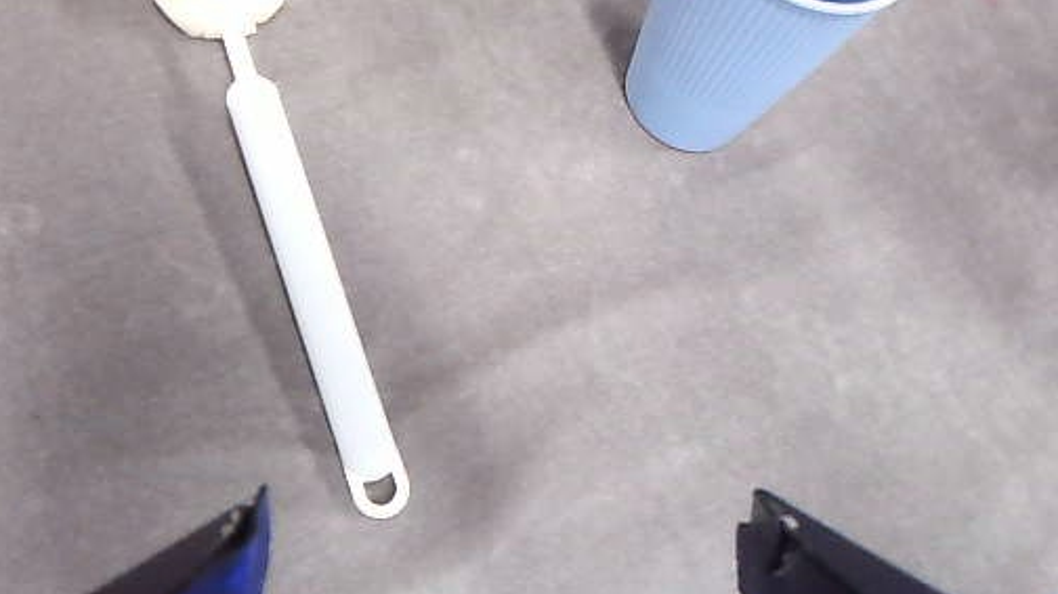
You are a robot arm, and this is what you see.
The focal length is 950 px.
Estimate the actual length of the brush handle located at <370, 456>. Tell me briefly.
16.9 cm, roughly.
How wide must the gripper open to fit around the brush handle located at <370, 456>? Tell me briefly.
roughly 1.7 cm
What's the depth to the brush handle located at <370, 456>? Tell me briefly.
It's about 31.9 cm away.
